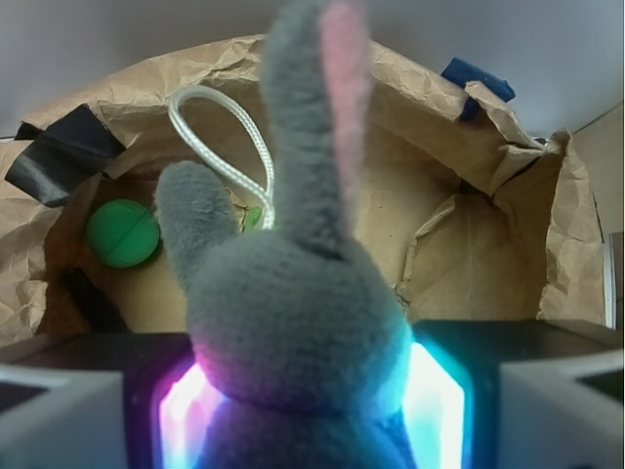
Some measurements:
The point at (599, 35) has a depth from the camera of 13.4 cm.
In the comparison between the point at (97, 221) and the point at (562, 199), the closer to the camera is the point at (562, 199).
The distance separating the point at (97, 221) and the point at (599, 35) is roughly 27.9 cm.
